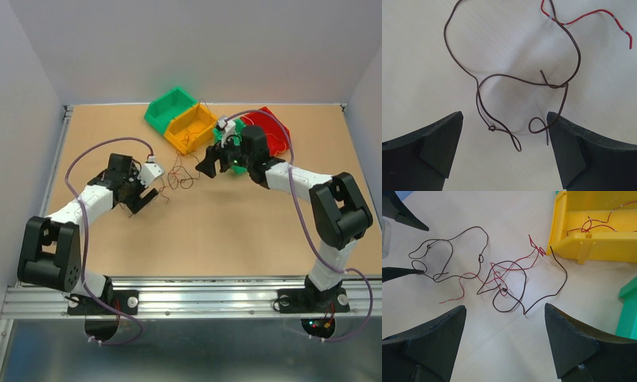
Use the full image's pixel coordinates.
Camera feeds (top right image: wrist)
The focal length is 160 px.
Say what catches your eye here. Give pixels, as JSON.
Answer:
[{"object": "red wire", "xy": [587, 14]}, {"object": "curly brown wire", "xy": [501, 75]}]

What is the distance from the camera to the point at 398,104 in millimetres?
251

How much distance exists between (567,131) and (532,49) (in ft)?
0.310

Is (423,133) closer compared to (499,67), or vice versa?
(423,133)

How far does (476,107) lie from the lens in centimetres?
20.5

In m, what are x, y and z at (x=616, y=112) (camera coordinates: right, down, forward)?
(0.107, 0.015, 0.155)

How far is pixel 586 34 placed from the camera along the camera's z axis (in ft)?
0.461

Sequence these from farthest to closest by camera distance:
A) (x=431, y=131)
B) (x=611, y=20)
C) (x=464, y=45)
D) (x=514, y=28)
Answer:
(x=464, y=45)
(x=514, y=28)
(x=611, y=20)
(x=431, y=131)

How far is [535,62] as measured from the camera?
16.3 centimetres

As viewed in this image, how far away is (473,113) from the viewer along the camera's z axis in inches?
8.27

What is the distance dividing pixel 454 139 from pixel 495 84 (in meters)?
0.080

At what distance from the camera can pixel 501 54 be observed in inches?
6.72

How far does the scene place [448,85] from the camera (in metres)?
0.207

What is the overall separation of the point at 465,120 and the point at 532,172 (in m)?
0.118

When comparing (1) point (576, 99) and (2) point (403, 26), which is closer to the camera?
(1) point (576, 99)

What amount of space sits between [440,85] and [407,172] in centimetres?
15.7

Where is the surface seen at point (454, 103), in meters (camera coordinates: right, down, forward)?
(-0.077, 0.008, 0.214)

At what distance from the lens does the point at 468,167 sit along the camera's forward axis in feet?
0.823
